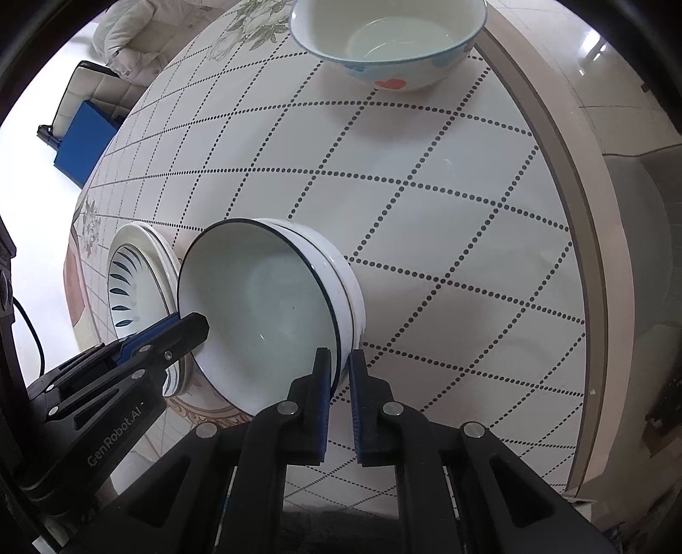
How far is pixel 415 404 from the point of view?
18.1cm

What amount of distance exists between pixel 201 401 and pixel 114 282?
19.3 cm

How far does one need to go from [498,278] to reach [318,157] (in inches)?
5.76

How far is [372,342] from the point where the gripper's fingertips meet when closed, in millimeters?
59

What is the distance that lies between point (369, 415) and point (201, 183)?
23.9 centimetres

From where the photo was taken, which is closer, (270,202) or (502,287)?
(502,287)

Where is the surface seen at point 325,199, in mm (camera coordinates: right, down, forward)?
(-9, -62, 174)

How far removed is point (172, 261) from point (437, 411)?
253 millimetres

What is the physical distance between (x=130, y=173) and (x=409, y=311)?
1.300 feet

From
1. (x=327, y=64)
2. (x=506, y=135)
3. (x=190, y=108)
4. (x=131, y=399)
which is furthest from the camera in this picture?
(x=190, y=108)

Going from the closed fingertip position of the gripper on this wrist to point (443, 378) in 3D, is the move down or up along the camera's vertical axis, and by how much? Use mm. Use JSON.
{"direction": "down", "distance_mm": 26}

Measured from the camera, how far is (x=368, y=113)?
0.493 feet

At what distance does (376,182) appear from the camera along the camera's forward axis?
0.524 feet

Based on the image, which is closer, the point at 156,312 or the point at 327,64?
the point at 327,64

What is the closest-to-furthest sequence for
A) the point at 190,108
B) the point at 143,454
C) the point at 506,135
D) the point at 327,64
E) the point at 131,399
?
the point at 131,399
the point at 506,135
the point at 327,64
the point at 190,108
the point at 143,454

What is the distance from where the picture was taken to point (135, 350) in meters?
0.105

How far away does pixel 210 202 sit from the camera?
0.210 meters

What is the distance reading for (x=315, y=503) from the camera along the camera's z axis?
0.833 feet

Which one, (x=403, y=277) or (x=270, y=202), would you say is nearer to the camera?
(x=403, y=277)

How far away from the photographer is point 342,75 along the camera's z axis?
5.82 inches

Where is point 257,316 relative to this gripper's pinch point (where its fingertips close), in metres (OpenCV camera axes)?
(-0.053, -0.020, 0.033)

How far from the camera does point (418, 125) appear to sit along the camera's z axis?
0.463ft

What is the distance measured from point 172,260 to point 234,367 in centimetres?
11.8

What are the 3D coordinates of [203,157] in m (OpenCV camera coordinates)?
(-0.129, -0.127, 0.205)

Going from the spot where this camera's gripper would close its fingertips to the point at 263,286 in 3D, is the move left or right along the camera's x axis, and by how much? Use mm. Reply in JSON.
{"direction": "left", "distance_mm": 48}

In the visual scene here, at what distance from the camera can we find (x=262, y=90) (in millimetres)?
171

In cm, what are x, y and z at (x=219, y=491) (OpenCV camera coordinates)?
(-3.1, 5.3, 4.9)
